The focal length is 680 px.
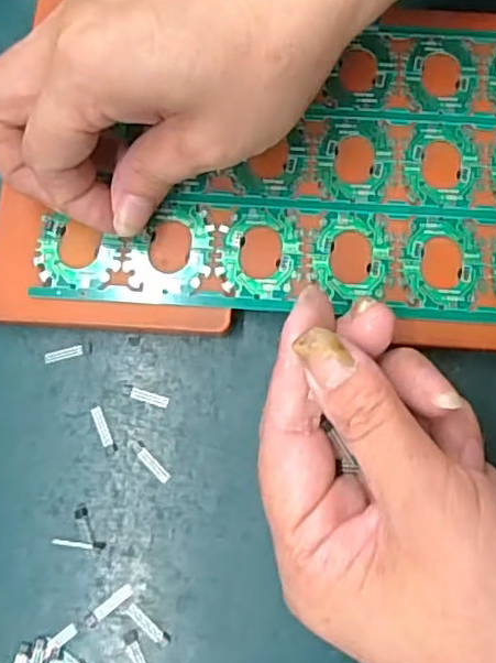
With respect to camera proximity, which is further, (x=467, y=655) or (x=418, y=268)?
(x=418, y=268)

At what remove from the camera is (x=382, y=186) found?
254 mm

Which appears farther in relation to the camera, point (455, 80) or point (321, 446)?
point (455, 80)

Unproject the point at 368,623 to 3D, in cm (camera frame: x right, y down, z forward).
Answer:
(3.1, 7.2, 18.6)

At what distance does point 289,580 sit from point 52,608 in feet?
0.340

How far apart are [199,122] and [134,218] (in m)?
0.053

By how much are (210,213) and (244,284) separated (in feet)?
0.102

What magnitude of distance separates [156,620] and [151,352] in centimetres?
9.1

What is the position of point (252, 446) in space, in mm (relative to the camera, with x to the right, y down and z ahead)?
(2, 41, 264)

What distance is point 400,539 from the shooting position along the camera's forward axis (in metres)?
0.179

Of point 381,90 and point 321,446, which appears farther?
point 381,90

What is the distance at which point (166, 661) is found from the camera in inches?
10.20

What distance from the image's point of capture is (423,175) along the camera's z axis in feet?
0.828

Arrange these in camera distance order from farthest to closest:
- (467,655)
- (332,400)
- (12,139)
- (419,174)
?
(419,174) > (12,139) > (332,400) > (467,655)

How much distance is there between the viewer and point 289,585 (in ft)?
0.663

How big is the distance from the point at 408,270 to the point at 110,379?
121 millimetres

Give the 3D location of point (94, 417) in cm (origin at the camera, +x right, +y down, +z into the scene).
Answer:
(-5.7, 3.0, 27.0)

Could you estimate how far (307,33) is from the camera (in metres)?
0.185

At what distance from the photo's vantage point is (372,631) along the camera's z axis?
186mm

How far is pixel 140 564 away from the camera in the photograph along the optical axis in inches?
10.38

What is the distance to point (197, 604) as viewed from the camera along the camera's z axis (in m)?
0.260

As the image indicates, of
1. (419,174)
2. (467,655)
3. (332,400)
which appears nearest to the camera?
(467,655)

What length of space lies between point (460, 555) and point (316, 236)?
4.86 inches
